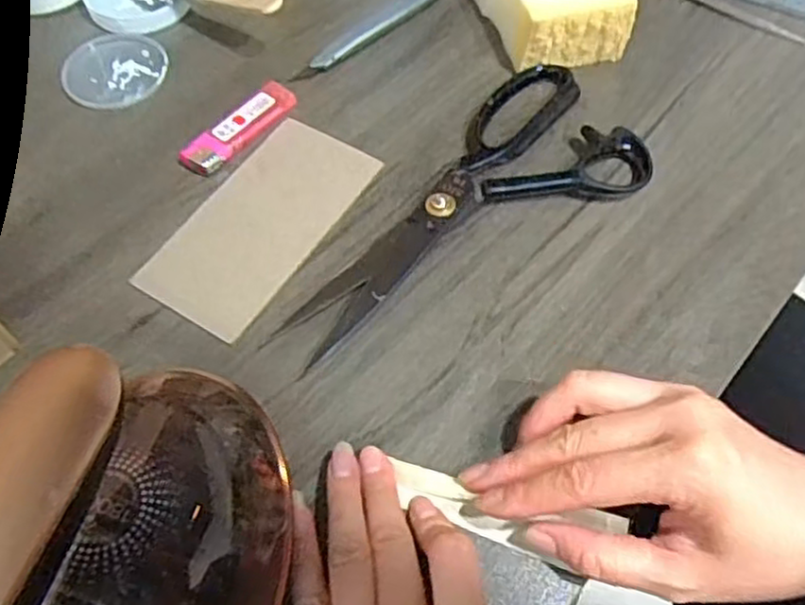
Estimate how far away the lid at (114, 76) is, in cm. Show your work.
Edges: (60, 72), (167, 72)
Real size across the line of sight ≈ 6.7 cm
Apparent size = 167 - 60 = 107 px
Focal length ≈ 730 px
Distance from the camera = focal length · real size / apparent size = 730 · 6.7 / 107 = 45.7 cm
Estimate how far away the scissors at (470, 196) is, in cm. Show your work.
Edges: (269, 339), (640, 137)
Real size across the line of sight ≈ 23.4 cm
Apparent size = √((640 - 269)² + (339 - 137)²) = 422 px
Distance from the camera = focal length · real size / apparent size = 730 · 23.4 / 422 = 40.5 cm
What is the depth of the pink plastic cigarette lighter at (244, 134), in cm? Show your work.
Edges: (186, 169), (290, 90)
Real size across the line of sight ≈ 7.7 cm
Apparent size = √((290 - 186)² + (169 - 90)²) = 131 px
Distance from the camera = focal length · real size / apparent size = 730 · 7.7 / 131 = 42.9 cm
